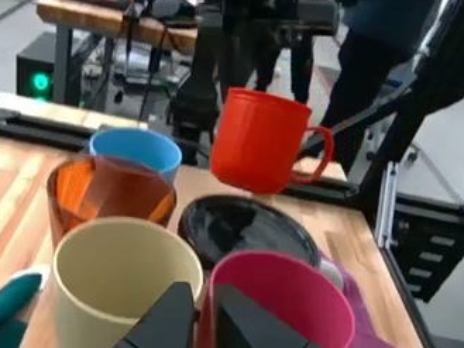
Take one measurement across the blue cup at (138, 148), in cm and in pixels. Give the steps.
Real span ≈ 7.5 cm
Edge pixels: (97, 134), (179, 163)
Apparent span = √((179 − 97)² + (163 − 134)²) = 87 px
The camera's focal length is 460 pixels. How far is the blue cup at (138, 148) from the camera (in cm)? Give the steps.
Depth = focal length × real span / apparent span = 460 × 7.5 / 87 = 39.7 cm
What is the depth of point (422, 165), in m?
3.10
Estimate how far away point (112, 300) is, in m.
0.27
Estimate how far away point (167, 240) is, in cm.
25.6
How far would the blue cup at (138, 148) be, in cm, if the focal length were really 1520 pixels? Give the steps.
Depth = focal length × real span / apparent span = 1520 × 7.5 / 87 = 131.0 cm
